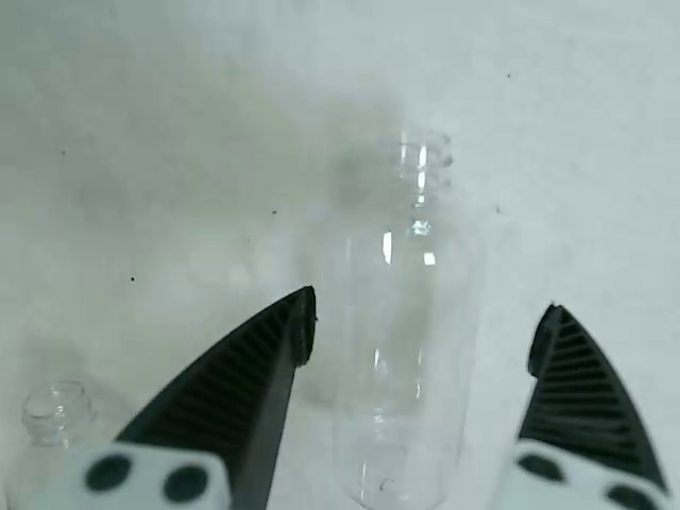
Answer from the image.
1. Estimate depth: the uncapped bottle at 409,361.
approx. 0.168 metres
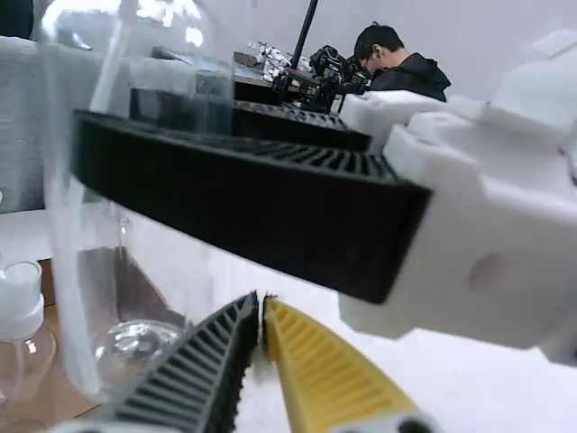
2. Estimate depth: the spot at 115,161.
approx. 0.080 metres
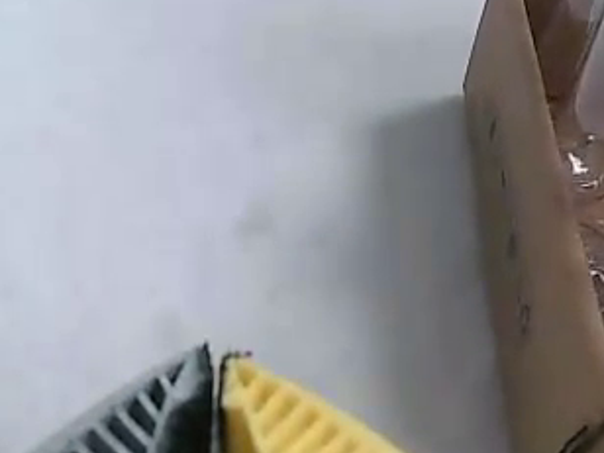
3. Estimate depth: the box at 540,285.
approx. 0.209 metres
